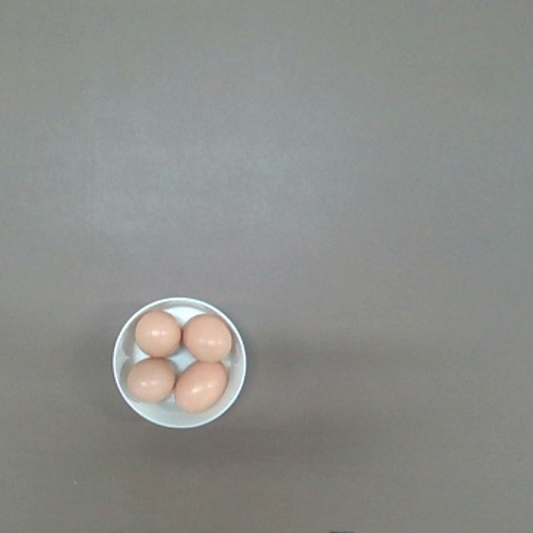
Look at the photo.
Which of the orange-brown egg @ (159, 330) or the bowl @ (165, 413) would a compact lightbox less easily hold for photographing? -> the bowl
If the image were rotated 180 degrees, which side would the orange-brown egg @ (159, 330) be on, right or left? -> right
